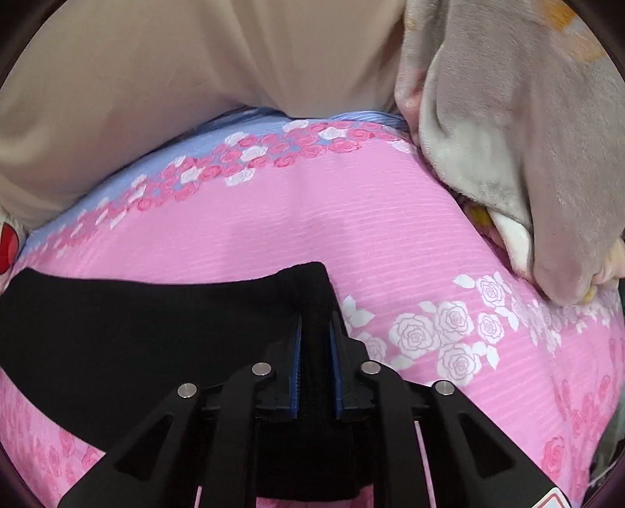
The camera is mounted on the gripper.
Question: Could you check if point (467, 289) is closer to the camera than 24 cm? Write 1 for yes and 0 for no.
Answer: 1

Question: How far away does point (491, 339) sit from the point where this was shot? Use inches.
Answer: Depth: 4.4 in.

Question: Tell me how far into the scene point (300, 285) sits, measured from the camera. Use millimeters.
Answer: 139 mm from the camera.

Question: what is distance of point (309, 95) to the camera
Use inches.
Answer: 11.7 in, roughly.

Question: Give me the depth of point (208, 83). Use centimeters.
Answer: Approximately 26.8 cm.

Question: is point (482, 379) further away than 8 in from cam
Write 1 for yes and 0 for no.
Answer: 0

